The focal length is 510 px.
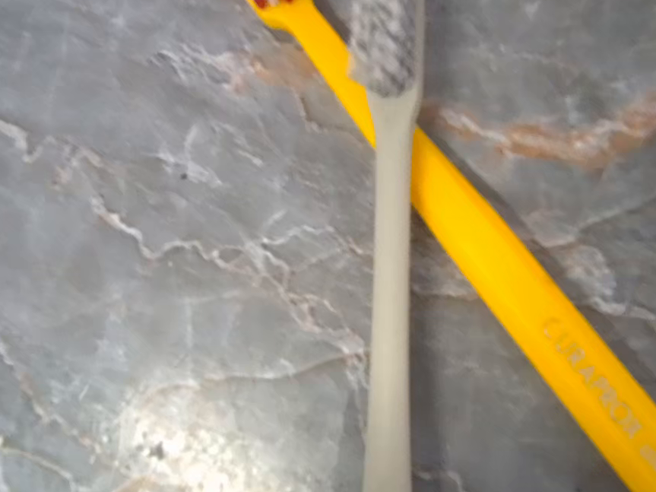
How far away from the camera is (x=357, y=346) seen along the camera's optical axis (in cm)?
9.9

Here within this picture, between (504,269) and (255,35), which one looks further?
(255,35)

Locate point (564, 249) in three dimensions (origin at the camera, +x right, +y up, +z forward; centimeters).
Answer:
(4.5, -0.1, 9.3)

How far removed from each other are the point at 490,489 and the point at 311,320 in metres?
0.05

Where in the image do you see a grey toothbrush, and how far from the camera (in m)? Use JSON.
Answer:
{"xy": [390, 309], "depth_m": 0.094}

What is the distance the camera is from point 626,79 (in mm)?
95

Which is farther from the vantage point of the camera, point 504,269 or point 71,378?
point 71,378

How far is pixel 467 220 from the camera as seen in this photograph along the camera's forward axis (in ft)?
0.30

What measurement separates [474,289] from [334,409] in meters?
0.04

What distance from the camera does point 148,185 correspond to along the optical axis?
113 millimetres

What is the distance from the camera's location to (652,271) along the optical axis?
89mm

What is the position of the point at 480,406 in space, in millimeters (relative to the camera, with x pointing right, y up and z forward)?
(29, -29, 93)

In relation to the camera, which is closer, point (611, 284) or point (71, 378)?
point (611, 284)

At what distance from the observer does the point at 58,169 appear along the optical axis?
117 mm

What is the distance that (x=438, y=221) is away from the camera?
9.4 cm

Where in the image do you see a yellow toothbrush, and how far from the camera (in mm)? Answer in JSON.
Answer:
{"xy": [575, 356], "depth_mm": 83}

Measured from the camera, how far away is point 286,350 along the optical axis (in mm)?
102

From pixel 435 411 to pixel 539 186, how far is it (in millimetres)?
45
